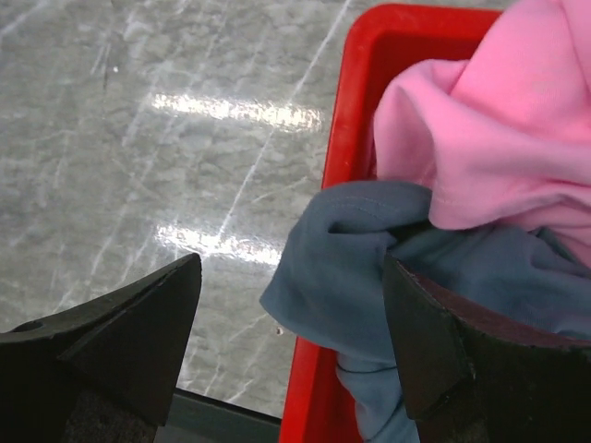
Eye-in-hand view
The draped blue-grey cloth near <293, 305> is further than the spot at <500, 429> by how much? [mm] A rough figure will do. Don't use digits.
One hundred five millimetres

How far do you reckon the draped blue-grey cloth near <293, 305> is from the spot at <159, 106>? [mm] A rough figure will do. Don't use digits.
Two hundred three millimetres

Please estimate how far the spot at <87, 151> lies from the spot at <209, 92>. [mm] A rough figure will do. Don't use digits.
One hundred nineteen millimetres

